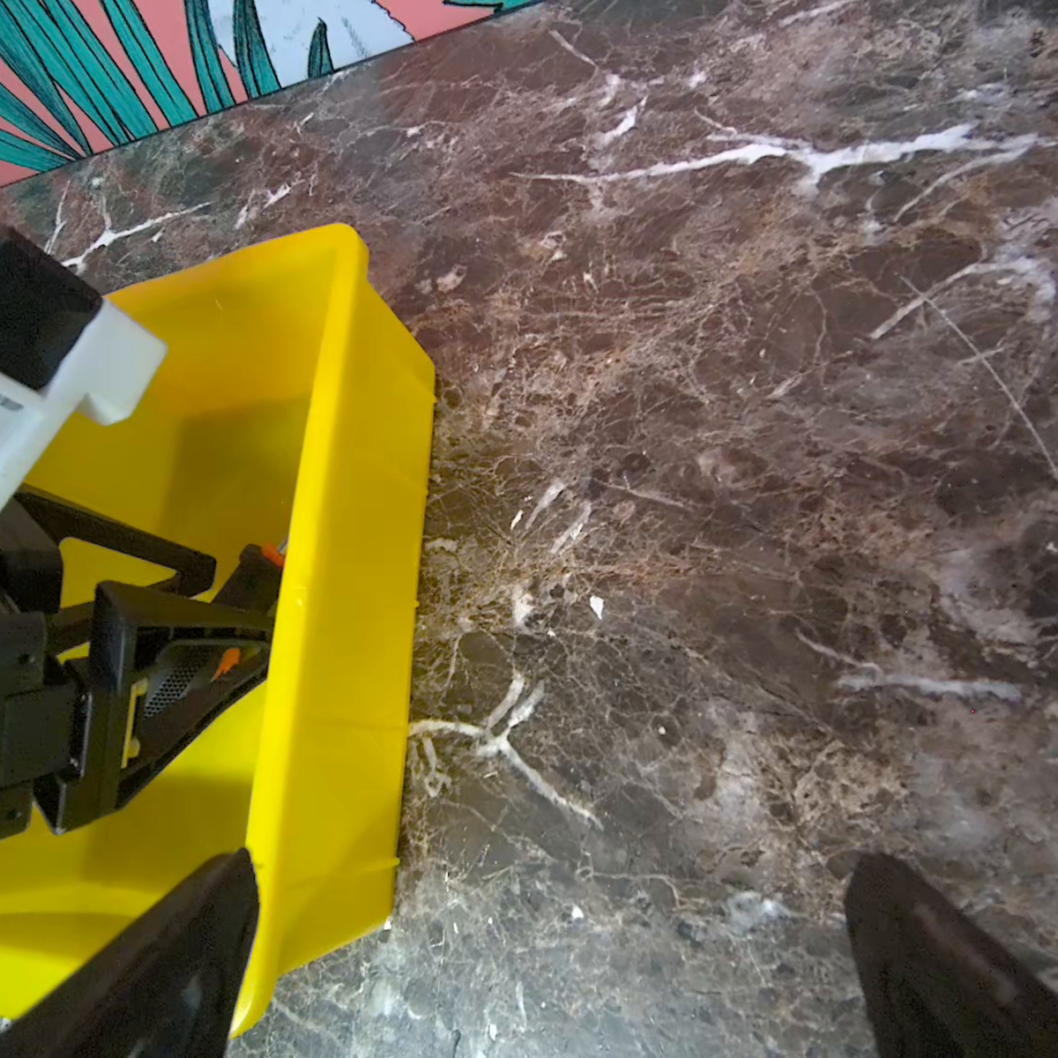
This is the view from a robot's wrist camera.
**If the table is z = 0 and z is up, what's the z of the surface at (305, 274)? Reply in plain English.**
Its height is 2.7 inches.

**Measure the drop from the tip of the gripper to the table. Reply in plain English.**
The tips are 4.3 inches up.

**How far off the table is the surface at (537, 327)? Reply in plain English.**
It's 0.0 inches up.

